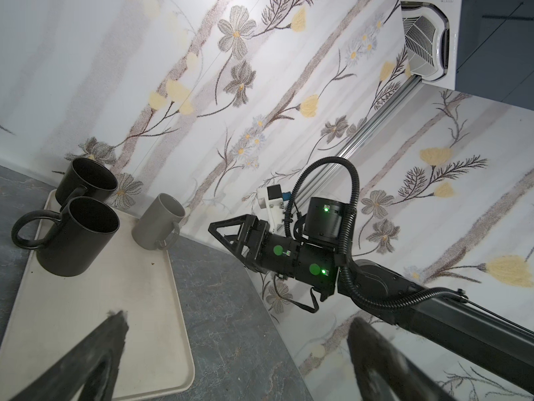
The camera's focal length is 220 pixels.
Query: During a left-to-right gripper sweep in the camera's view, is the handle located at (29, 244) reached before or after the gripper's present spot?
Result: before
Query: Which side of the image, right or left, is nearer to the handle?
Result: left
